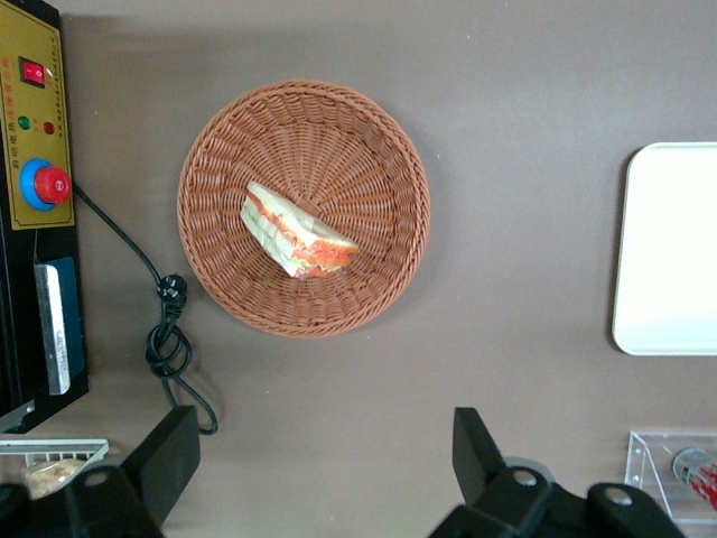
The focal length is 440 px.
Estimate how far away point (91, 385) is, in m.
0.61
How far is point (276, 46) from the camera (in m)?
0.52
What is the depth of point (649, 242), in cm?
53.8
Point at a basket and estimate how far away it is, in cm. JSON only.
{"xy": [312, 140], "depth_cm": 52.4}
